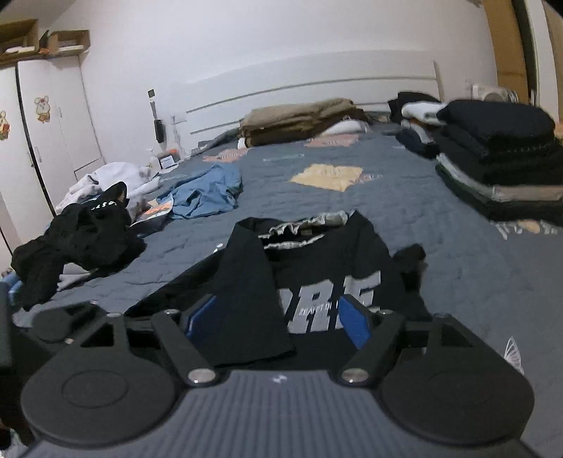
Q1. Say which is nearer to the lens: the surface at column 426, row 41 or the quilt at pixel column 404, row 202.
A1. In the depth comparison of the surface at column 426, row 41 and the quilt at pixel column 404, row 202, the closer one is the quilt at pixel column 404, row 202.

Q2. How far is the crumpled blue shirt at pixel column 208, row 192 away from the quilt at pixel column 404, row 202?
A2. The 3D distance between the crumpled blue shirt at pixel column 208, row 192 and the quilt at pixel column 404, row 202 comes to 20.7 inches.

Q3. What's the camera's distance to the white garment at pixel column 116, row 176?
A3. The distance from the camera to the white garment at pixel column 116, row 176 is 42.5 inches.

Q4. Compute the depth of the surface at column 310, row 198 in camera coordinates.
A4. The z-distance from the camera to the surface at column 310, row 198 is 25.6 inches.

Q5. How much distance separates the camera from the crumpled blue shirt at pixel column 208, row 192?
A5. As far as I can tell, the crumpled blue shirt at pixel column 208, row 192 is 28.6 inches from the camera.

Q6. If I'm looking through this camera, how far away is the surface at column 272, row 50?
A6. The z-distance from the camera to the surface at column 272, row 50 is 54.2 inches.

Q7. nearer the camera? the surface at column 373, row 29 or the surface at column 334, row 356
A7. Depth-wise, of the surface at column 373, row 29 and the surface at column 334, row 356, the nearer is the surface at column 334, row 356.

Q8. Depth reading at the surface at column 353, row 64?
A8. The range from the camera to the surface at column 353, row 64 is 51.4 inches.

